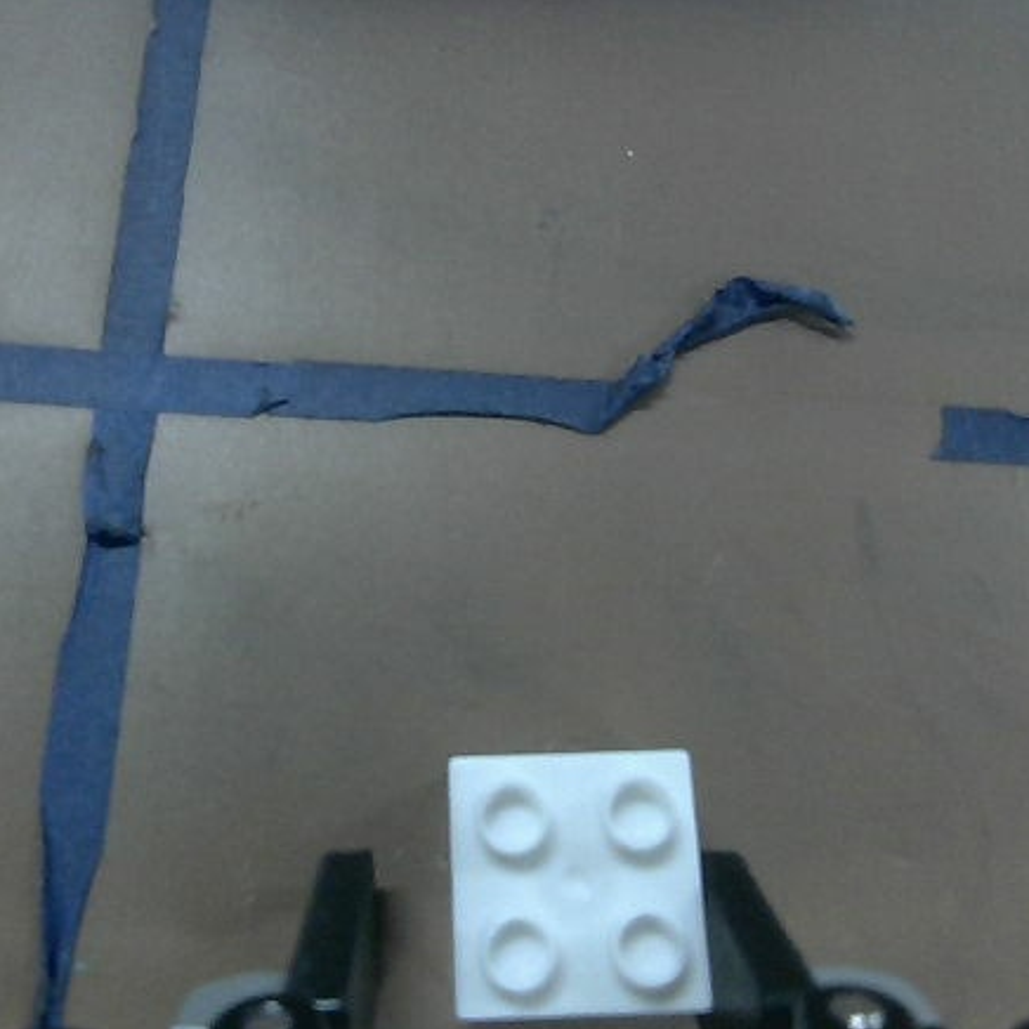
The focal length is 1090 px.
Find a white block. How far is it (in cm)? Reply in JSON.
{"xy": [577, 843], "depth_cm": 14.3}
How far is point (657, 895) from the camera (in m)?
0.142
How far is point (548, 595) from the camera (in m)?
0.174
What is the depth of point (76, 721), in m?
0.161
